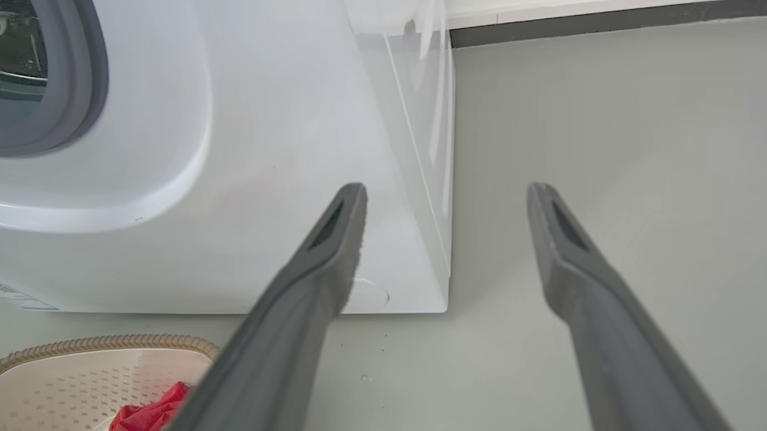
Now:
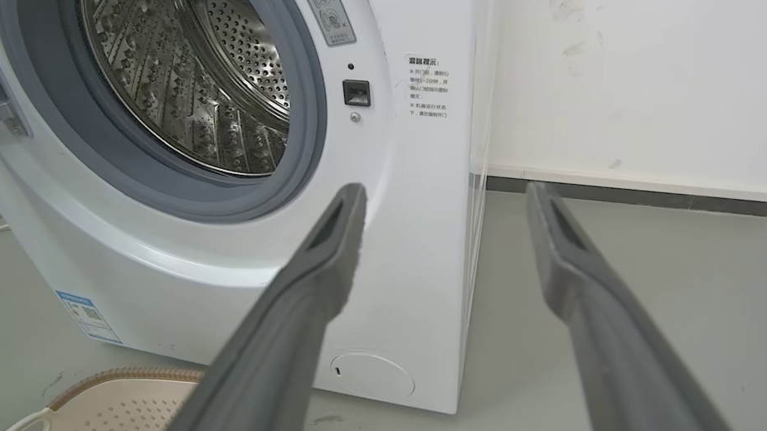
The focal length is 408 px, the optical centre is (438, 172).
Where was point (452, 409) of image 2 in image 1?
[441, 307]
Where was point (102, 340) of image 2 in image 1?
[37, 310]
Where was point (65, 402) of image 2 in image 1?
out of view
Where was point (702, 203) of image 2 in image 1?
[718, 10]
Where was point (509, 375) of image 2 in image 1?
[506, 255]
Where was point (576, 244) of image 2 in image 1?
on the gripper
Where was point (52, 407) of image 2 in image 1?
out of view
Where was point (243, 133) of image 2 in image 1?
hidden
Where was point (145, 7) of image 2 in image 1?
out of view
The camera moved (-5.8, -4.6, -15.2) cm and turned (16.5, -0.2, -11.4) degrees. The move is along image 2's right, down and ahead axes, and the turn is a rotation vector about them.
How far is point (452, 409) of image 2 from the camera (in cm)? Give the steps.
Match in image 1: (441, 307)
Lens distortion: small
With the camera's turn undone = (441, 307) rotated by (-16.5, 0.2, 11.4) degrees = (399, 452)
Parallax in x = 399 - 452 = -53 px
Pixels from centre = 399 - 438 = -39 px
Depth = (focal length · move right - pixels from centre · move ahead) / parallax = (408 · (-5.8) - (-39) · (-15.2)) / (-53) = (-2366.4 - 592.8) / (-53) = -2959.2 / (-53) = 55.8 cm
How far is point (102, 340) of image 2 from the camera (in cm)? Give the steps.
Match in image 1: (37, 310)
Lens distortion: too large to triangulate
Depth ≈ 64.0 cm
